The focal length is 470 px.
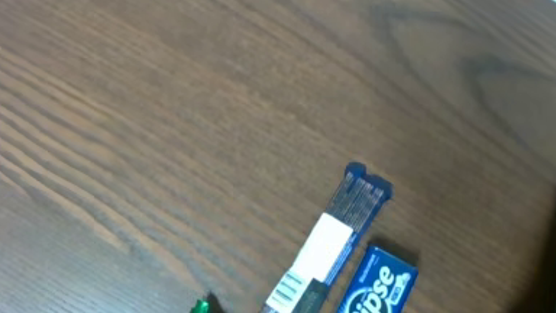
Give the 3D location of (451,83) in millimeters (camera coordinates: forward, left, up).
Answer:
(367, -139, 59)

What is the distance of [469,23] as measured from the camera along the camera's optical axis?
381mm

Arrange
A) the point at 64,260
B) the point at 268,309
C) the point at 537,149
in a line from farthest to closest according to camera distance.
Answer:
the point at 537,149
the point at 64,260
the point at 268,309

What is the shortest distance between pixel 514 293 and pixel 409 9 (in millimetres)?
239

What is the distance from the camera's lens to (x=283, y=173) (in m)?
0.345

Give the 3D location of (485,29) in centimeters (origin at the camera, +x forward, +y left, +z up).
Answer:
(38.1, -17.4, 10.6)

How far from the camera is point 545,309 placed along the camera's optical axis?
0.325 metres

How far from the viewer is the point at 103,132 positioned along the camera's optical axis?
0.349 m

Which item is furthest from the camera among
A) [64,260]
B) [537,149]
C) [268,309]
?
[537,149]

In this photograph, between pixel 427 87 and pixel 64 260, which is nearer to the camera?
pixel 64 260

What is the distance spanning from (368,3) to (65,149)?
0.833 feet

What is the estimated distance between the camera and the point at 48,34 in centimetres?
36.6

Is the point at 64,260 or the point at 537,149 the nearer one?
the point at 64,260

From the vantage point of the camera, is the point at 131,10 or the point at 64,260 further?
the point at 131,10

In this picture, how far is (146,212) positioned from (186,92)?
92mm

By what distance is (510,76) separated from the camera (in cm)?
37.1

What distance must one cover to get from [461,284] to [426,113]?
0.133 meters

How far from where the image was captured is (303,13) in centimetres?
37.8

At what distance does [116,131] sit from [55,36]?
85 mm

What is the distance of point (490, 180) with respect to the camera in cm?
34.9

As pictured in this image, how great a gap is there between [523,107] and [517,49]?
0.051m

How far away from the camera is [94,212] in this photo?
1.099 feet

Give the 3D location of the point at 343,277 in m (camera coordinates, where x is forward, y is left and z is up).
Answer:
(0.327, -0.047, -0.086)
